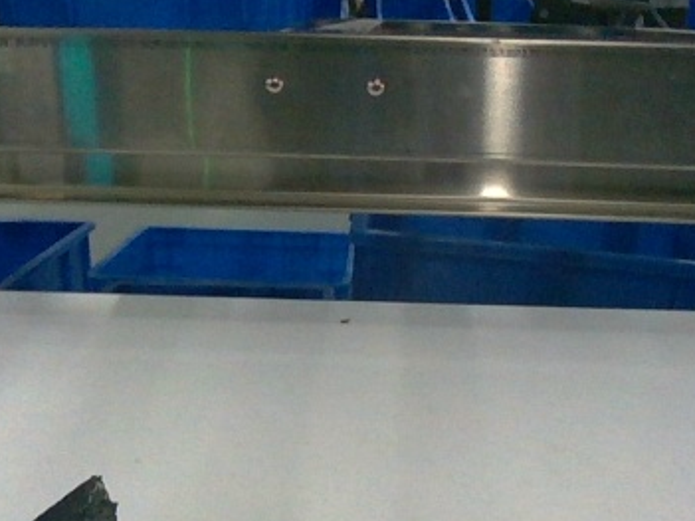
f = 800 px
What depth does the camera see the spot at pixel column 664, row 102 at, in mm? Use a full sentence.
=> The spot at pixel column 664, row 102 is at a depth of 457 mm.
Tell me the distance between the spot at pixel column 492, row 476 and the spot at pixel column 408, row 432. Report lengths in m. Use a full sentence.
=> The estimated distance from the spot at pixel column 408, row 432 to the spot at pixel column 492, row 476 is 0.053 m.
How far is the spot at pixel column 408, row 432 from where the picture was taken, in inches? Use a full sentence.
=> Along the camera's viewing axis, the spot at pixel column 408, row 432 is 16.5 in out.
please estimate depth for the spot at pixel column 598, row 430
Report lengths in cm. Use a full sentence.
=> The z-distance from the camera to the spot at pixel column 598, row 430 is 42.3 cm.
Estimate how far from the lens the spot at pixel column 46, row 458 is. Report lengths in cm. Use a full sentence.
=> In this image, the depth of the spot at pixel column 46, row 458 is roughly 40.3 cm.
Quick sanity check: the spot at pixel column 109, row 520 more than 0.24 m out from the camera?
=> No
